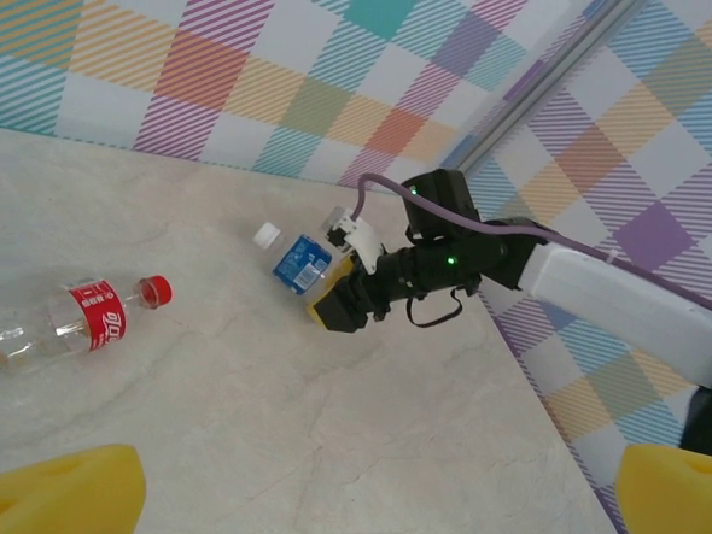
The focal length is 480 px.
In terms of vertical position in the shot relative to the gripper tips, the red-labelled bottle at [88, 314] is further up.
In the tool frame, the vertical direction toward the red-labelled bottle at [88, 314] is down.
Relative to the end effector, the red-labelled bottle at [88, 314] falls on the left.
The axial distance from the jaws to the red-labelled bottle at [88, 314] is 0.267m.
